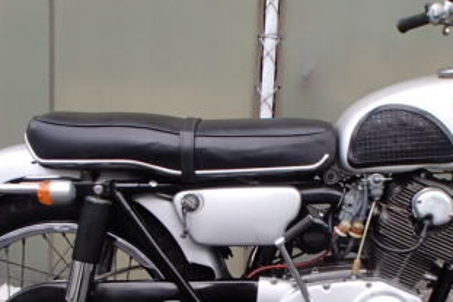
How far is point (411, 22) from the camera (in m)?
1.988
